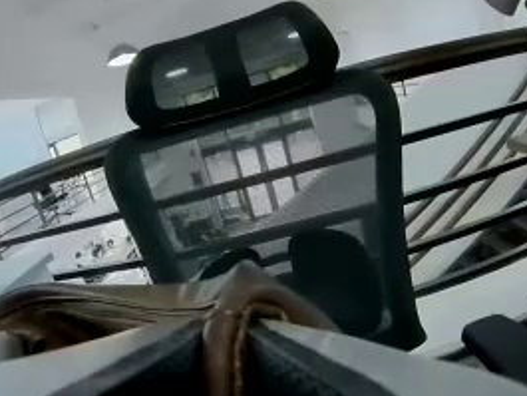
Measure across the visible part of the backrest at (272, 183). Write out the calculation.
Actual size ≈ 48.8 cm
Endpoints: (117, 201), (400, 170)
Apparent size = √((400 - 117)² + (201 - 170)²) = 285 px
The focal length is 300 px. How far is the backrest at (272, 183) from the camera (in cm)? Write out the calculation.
Depth = focal length × actual size / apparent size = 300 × 48.8 / 285 = 51.4 cm
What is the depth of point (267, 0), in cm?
410.7
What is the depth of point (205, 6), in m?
4.204
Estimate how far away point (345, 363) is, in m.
0.073
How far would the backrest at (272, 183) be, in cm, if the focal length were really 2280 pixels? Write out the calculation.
Depth = focal length × actual size / apparent size = 2280 × 48.8 / 285 = 390.4 cm
